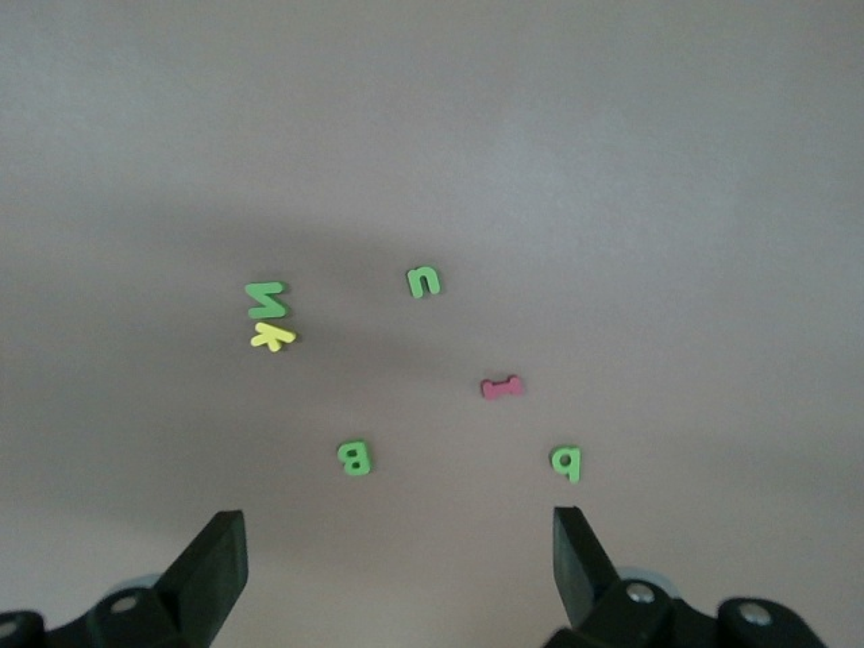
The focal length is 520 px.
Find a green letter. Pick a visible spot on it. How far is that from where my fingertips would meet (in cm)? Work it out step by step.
Where the fingertips would meet: at (400, 516), depth ≈ 16.4 cm
Green letter: at (353, 452), depth ≈ 46.8 cm
Forward = object depth - fingertip depth = 46.8 - 16.4 = 30.4 cm
Right of the fingertips ≈ -6.3 cm
Down from the fingertips ≈ 5.4 cm
Distance = sqrt(forward^2 + right^2 + down^2) = sqrt(30.4^2 + (-6.3)^2 + 5.4^2) = 31.5 cm
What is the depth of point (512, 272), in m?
0.43
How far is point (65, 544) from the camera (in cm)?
50.0
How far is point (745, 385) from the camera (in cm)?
44.7
